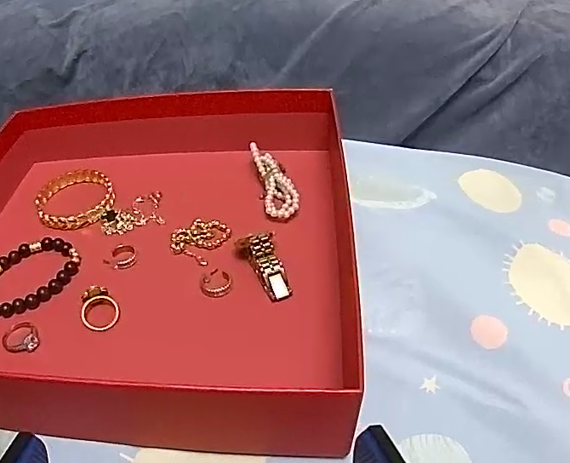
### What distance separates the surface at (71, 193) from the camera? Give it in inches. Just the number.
14

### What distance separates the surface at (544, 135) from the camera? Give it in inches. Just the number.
29

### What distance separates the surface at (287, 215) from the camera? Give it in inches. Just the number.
12

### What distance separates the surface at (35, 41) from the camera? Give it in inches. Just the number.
31

